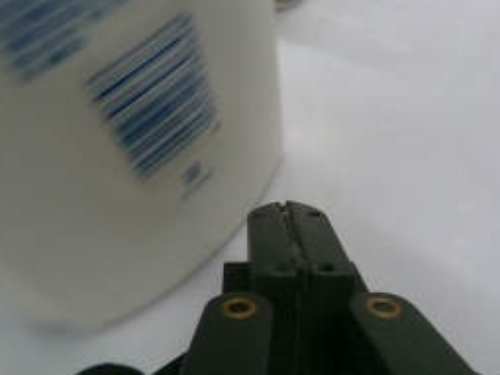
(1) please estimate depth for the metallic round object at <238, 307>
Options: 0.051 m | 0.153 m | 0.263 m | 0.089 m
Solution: 0.089 m
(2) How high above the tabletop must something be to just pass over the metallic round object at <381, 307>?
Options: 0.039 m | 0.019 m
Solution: 0.039 m
